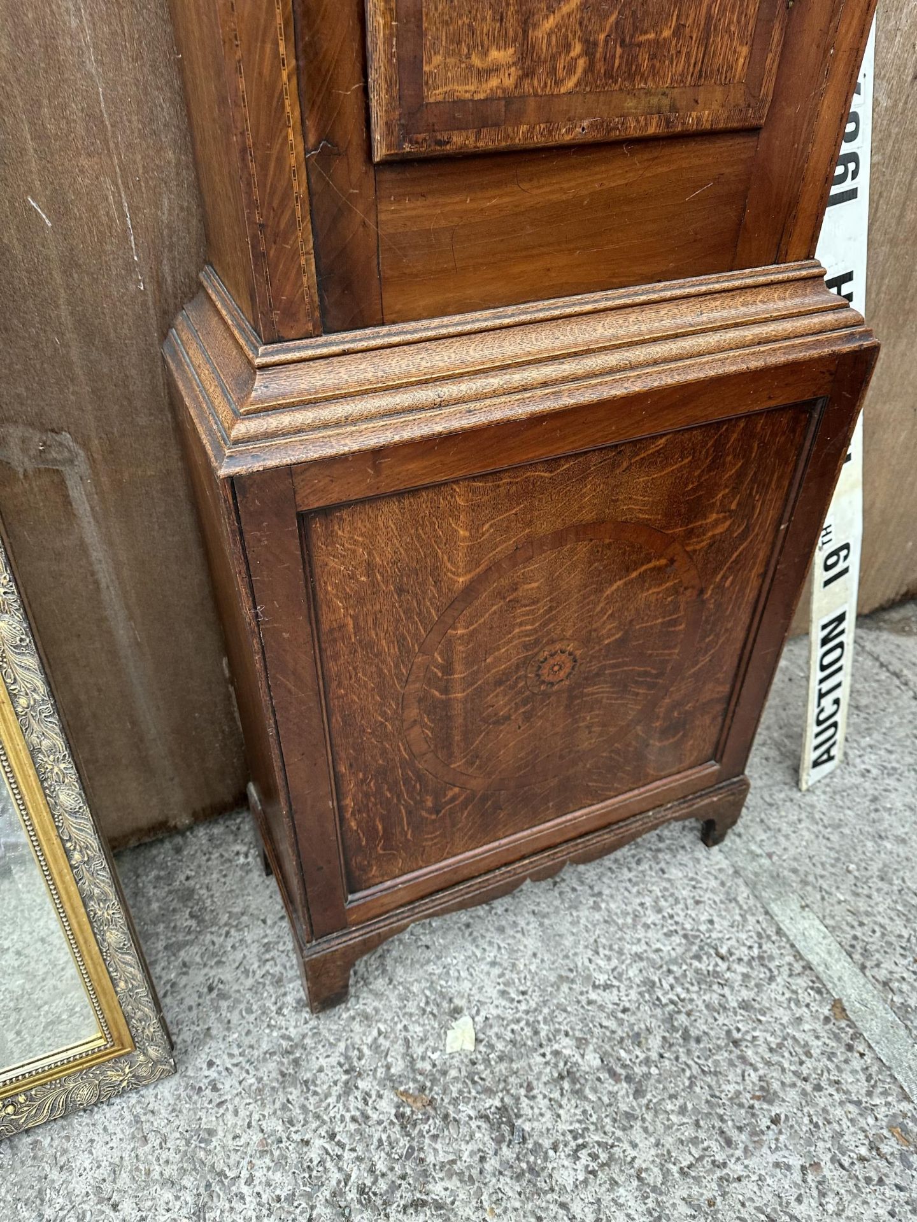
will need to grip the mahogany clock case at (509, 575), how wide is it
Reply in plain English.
About 61.1 cm, judging by the image.
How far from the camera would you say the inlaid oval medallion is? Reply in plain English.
The camera is 96.8 cm from the inlaid oval medallion.
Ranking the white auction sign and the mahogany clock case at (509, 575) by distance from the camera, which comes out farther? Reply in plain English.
My answer is the white auction sign.
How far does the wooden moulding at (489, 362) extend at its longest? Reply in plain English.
About 49.5 cm, I think.
